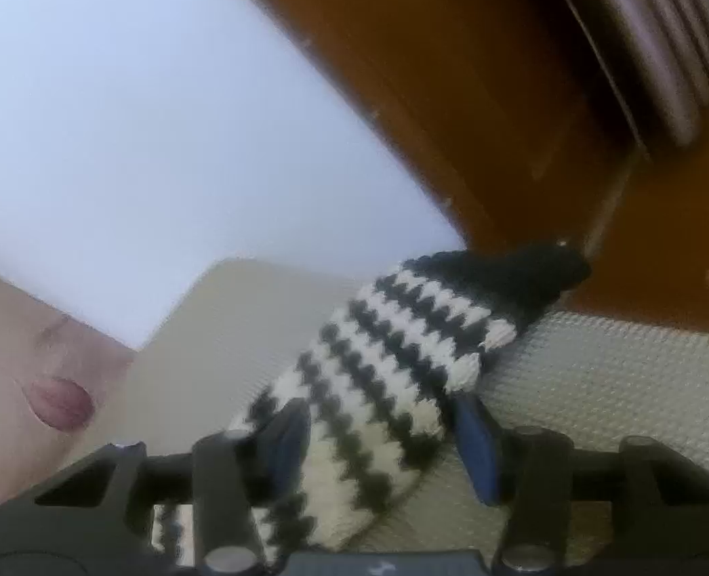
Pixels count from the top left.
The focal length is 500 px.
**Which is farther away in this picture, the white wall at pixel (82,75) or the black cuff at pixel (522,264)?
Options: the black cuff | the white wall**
the white wall

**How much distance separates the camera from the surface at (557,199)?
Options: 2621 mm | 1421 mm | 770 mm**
770 mm

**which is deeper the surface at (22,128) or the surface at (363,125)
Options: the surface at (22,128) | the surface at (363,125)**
the surface at (363,125)

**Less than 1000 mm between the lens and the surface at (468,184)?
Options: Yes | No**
Yes

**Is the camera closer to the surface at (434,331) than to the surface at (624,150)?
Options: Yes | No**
Yes

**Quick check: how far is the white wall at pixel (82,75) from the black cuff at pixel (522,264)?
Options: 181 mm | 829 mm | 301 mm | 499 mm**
499 mm

